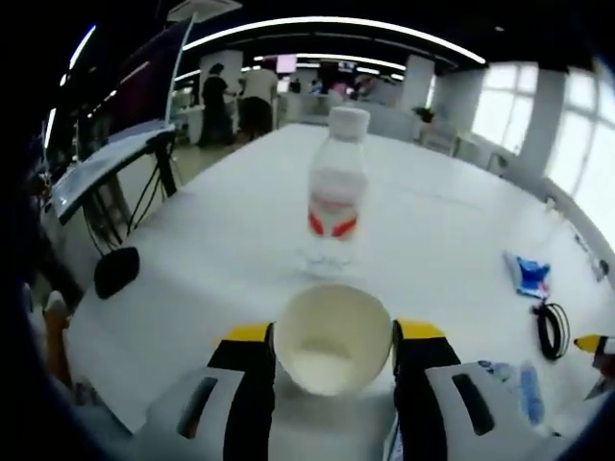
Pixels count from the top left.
farther item, the spot at <165, 320> vs the spot at <349, 62>: The spot at <349, 62>.
the spot at <183, 114> camera distance: 2.80m.
the spot at <410, 103> observed depth: 4.11m.
straight-line distance the spot at <183, 114> to the spot at <466, 233>: 4.73m.
the spot at <438, 142> depth from viewpoint: 2.54m.
camera depth of the spot at <185, 176>: 2.07m.
the spot at <466, 233> range from camera: 0.34m.
